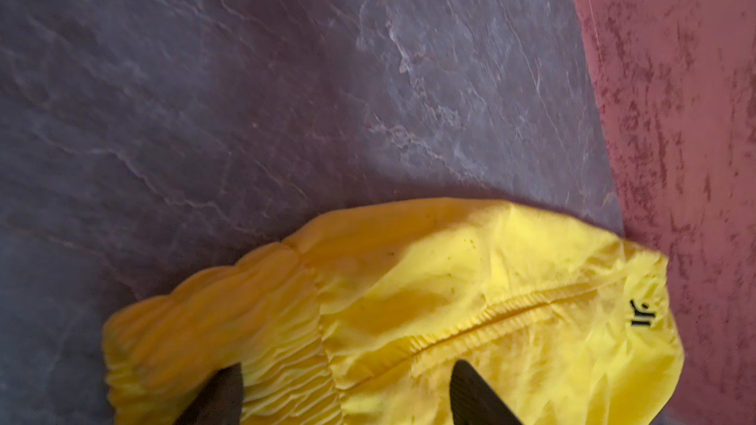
**Question:** how far ahead of the gripper tips is the logo at [644, 317] along its axis
**Answer:** about 17.0 centimetres

**Question:** Gripper needs to go left or right to reach the logo at [644, 317]?
**Answer:** right

